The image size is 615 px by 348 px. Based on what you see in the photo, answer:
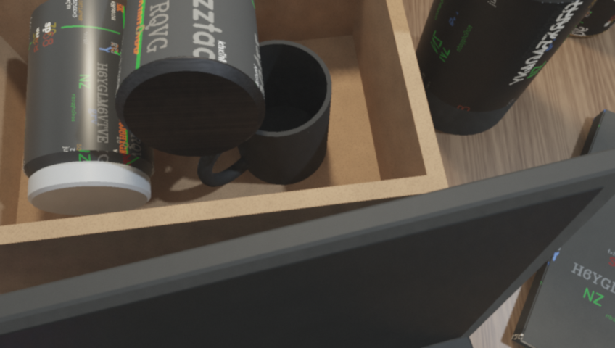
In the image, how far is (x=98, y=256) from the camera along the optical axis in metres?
0.28

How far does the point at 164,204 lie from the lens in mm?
362

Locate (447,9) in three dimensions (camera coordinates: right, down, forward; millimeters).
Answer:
(86, -101, 289)

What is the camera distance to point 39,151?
0.27m

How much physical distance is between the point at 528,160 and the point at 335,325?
25.0 cm

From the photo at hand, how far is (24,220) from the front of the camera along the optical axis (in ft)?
1.17

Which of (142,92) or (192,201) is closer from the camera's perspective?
(142,92)

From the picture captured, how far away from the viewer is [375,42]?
33.0 cm

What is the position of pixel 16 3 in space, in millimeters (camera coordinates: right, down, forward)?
(-209, -122, 338)

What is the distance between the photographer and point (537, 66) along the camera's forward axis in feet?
0.99

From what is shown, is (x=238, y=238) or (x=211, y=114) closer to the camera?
(x=238, y=238)

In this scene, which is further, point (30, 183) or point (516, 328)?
point (516, 328)

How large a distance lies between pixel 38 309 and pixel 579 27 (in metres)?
0.45

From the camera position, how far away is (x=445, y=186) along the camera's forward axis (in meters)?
0.24

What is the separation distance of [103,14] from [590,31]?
1.293 ft

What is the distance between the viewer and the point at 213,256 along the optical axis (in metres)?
0.13

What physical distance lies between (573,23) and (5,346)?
303mm
